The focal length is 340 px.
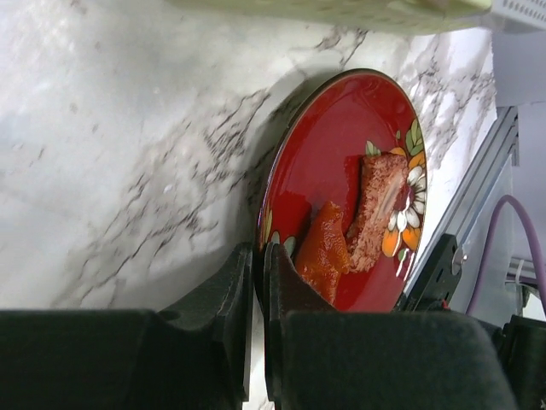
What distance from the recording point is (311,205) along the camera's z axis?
0.575ft

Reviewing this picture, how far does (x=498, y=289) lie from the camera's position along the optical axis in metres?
0.529

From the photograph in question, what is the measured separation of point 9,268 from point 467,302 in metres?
0.467

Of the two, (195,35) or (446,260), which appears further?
(446,260)

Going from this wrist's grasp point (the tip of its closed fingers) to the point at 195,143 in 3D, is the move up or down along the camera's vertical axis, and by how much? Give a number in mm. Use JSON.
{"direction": "up", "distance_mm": 44}

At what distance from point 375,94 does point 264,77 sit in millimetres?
76

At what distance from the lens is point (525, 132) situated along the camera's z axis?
1.387 ft

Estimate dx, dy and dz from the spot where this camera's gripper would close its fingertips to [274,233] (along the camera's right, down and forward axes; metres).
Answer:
(0.006, -0.008, 0.005)

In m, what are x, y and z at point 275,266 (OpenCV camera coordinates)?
(0.000, 0.019, 0.112)

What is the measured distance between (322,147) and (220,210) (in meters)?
0.066

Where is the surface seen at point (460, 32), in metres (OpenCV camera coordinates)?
(0.158, -0.152, 0.284)

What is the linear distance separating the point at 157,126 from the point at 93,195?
0.032 meters

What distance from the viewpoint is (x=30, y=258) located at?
0.323 ft

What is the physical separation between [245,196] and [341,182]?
65 millimetres

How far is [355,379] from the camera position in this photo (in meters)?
0.030

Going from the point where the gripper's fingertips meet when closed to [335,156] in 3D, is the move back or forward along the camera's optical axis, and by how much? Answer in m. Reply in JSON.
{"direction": "forward", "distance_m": 0.034}

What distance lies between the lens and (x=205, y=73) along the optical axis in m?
0.128

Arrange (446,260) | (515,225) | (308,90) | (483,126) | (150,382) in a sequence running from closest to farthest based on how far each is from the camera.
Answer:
1. (150,382)
2. (308,90)
3. (446,260)
4. (483,126)
5. (515,225)

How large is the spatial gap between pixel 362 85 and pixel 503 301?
0.565 metres

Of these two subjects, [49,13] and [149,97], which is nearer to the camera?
[49,13]

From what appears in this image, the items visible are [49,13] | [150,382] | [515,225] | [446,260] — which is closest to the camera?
[150,382]

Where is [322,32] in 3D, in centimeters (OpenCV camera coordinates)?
(2.4, -9.0, 16.9)

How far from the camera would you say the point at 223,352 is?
7.0cm

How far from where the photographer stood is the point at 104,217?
0.111m

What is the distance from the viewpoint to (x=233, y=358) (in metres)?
0.088

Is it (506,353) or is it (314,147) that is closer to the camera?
(314,147)

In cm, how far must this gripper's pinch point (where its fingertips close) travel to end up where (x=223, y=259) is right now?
1.7
